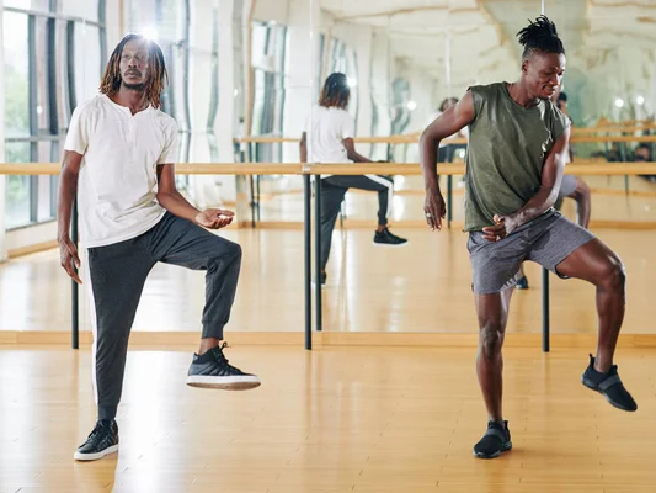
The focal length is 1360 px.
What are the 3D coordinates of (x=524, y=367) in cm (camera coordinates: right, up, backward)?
(97, -60, -670)

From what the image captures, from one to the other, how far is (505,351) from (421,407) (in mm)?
1470

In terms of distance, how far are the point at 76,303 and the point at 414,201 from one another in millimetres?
5574

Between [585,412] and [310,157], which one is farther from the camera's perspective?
[310,157]

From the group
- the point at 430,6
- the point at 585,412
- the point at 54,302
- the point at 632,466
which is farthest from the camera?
the point at 430,6

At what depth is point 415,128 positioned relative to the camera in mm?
12194

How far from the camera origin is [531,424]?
544 cm

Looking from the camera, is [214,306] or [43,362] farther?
[43,362]

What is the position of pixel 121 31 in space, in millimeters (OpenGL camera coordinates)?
(-1796, 1866, -11776)

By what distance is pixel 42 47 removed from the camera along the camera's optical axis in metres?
11.9

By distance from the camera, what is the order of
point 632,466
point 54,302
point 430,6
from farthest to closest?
point 430,6 → point 54,302 → point 632,466

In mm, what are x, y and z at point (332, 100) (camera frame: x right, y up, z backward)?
(37, 1106, -10281)

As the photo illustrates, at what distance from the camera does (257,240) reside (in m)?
12.4

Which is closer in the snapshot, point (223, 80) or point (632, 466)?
point (632, 466)

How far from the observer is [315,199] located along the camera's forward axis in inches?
292

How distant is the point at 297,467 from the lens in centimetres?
480

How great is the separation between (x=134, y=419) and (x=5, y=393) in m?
0.85

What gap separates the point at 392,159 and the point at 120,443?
7336 millimetres

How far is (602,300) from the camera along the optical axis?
479 cm

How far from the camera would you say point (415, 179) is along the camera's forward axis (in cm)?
1283

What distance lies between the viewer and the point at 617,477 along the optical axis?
4604 mm

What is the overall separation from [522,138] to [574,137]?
7322mm

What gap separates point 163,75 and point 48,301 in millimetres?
4367
